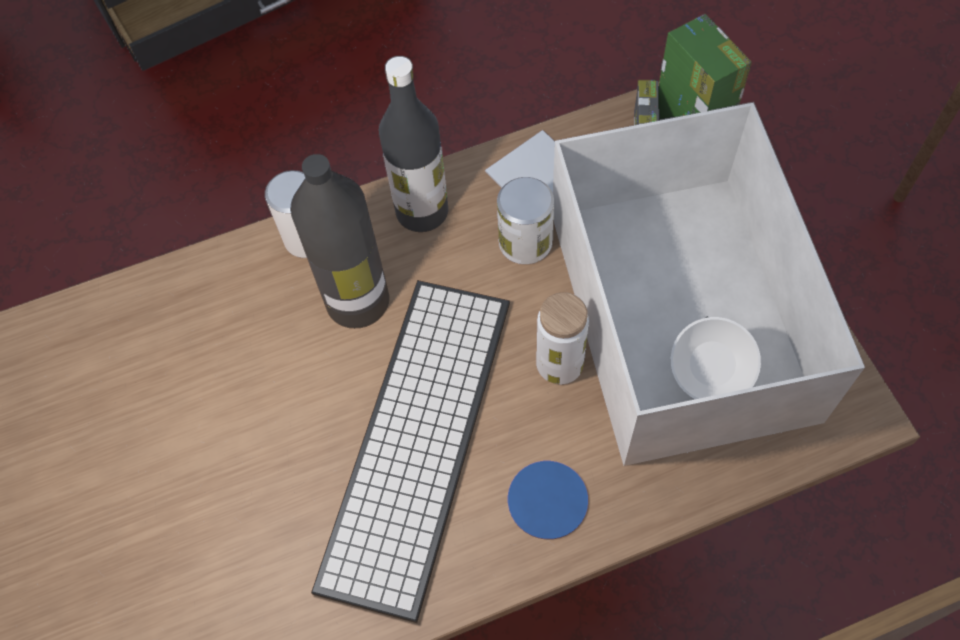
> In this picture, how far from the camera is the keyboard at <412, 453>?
1.26 m
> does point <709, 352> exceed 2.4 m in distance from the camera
no
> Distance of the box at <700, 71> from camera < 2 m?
yes
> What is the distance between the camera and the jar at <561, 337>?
1.19 m
